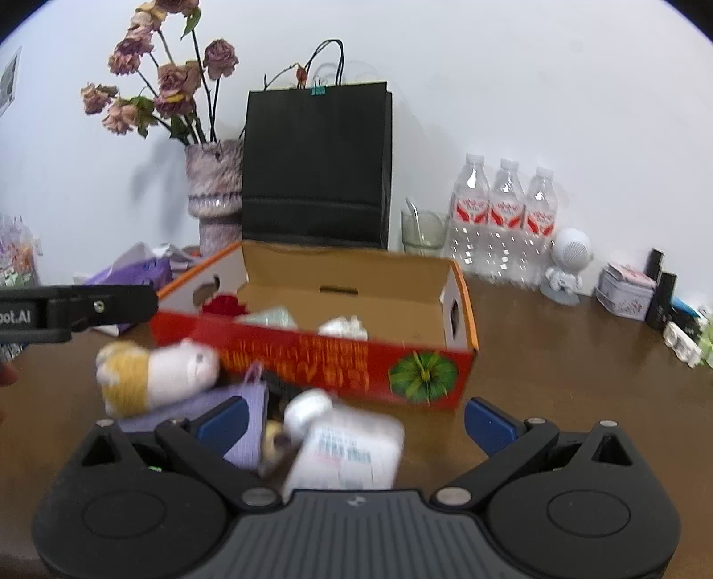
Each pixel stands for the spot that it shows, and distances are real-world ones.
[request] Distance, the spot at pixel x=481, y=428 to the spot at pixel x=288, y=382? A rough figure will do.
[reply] 21 cm
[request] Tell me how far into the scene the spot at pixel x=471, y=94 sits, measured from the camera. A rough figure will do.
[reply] 45 cm
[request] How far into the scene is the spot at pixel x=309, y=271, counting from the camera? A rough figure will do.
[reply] 49 cm
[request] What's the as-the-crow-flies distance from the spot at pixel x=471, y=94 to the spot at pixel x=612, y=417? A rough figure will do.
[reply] 54 cm
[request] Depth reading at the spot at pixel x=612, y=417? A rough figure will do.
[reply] 27 cm
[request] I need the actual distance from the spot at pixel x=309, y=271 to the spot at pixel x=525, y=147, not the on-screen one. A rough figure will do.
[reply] 44 cm
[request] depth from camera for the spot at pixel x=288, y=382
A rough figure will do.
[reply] 30 cm
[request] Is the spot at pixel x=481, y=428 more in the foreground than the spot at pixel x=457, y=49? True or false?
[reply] true
